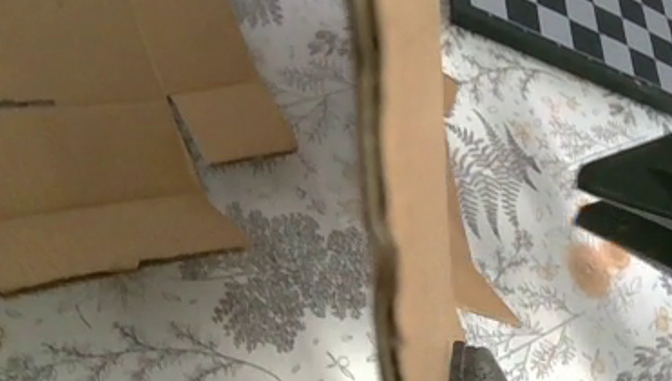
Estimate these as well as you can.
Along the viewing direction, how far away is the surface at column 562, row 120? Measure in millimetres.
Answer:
638 millimetres, roughly.
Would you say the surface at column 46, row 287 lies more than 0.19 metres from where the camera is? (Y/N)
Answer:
Y.
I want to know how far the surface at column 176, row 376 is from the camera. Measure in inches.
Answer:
That's 15.5 inches.
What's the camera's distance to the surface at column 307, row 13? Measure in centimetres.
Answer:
56.4 centimetres, roughly.
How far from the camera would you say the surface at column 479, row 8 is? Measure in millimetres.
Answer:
I'd say 624 millimetres.
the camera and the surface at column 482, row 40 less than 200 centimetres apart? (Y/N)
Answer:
Y.
